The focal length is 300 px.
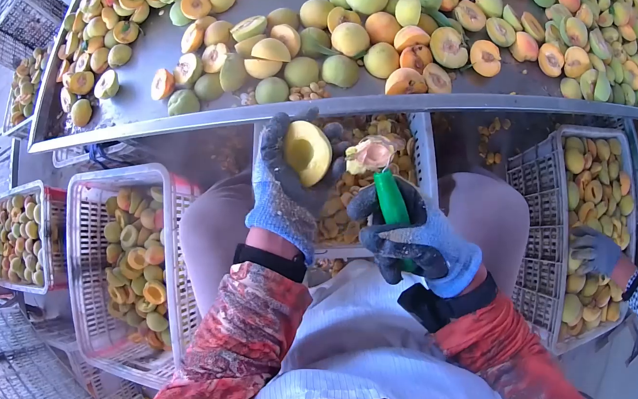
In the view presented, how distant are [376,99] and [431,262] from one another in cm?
22.9

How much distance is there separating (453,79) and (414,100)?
0.392 ft

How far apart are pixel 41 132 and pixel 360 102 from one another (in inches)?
29.44

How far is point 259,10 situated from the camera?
51.9 cm

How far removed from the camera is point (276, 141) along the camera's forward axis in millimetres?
301

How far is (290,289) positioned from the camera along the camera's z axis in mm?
278

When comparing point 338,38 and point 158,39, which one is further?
point 158,39

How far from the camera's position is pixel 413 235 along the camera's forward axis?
0.821ft

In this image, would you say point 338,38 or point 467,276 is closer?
point 467,276

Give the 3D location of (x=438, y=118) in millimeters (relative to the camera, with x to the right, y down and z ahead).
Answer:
(347, -219, 773)

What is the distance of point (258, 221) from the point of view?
274 mm

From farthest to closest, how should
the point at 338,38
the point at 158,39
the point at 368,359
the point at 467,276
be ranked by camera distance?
the point at 158,39
the point at 338,38
the point at 368,359
the point at 467,276

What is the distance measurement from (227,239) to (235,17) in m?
0.462

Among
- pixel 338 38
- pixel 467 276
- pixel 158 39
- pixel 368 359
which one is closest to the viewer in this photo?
pixel 467 276

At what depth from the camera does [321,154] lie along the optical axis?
297 mm

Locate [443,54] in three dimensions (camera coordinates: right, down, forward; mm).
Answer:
(204, -218, 397)

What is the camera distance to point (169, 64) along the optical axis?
0.488m

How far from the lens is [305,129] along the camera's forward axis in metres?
0.303

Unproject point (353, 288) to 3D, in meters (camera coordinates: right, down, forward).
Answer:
(0.063, 0.152, 0.491)

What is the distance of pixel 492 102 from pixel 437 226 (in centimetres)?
27.1

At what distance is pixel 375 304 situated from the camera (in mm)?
453

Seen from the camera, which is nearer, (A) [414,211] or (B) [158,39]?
(A) [414,211]

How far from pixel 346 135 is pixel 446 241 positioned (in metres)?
0.470
